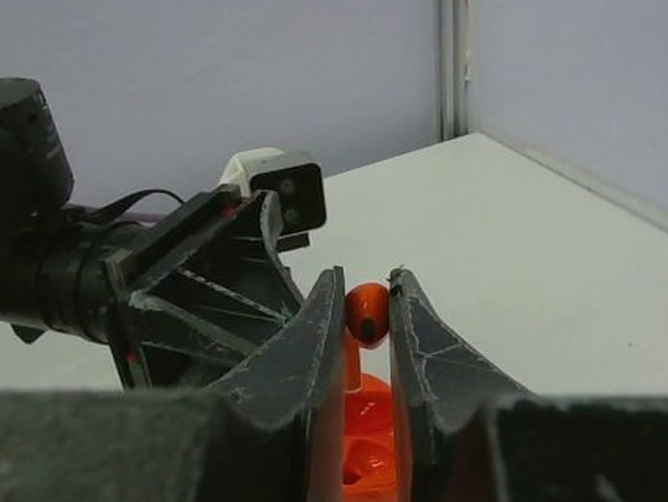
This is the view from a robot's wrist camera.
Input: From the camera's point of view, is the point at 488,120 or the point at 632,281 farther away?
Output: point at 488,120
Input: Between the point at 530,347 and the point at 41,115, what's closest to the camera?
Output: point at 41,115
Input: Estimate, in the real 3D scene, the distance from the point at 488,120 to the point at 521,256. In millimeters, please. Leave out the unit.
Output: 277
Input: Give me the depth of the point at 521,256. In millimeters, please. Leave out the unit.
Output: 557
